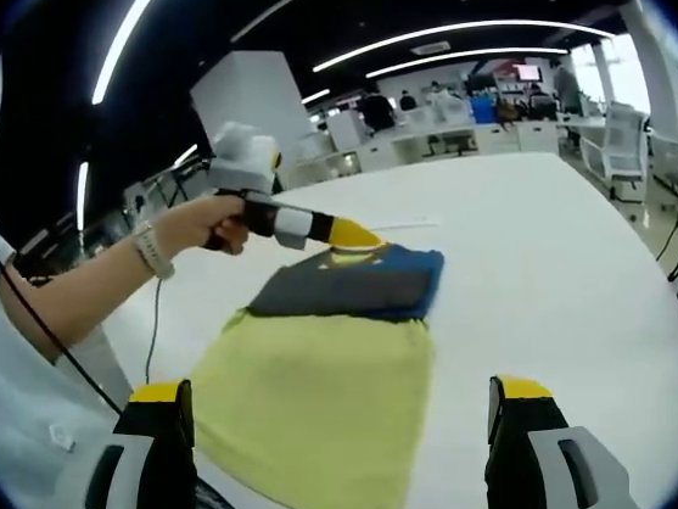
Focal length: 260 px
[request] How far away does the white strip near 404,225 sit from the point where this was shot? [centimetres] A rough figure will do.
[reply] 55 centimetres or so.
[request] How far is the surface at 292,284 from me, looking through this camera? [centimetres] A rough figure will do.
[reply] Looks like 49 centimetres.
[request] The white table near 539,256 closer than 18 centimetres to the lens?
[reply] No.
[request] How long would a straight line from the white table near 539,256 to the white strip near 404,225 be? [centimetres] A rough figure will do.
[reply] Straight line: 30 centimetres.
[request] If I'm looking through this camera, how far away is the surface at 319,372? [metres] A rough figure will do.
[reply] Around 0.29 metres.
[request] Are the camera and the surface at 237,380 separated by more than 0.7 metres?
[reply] No.
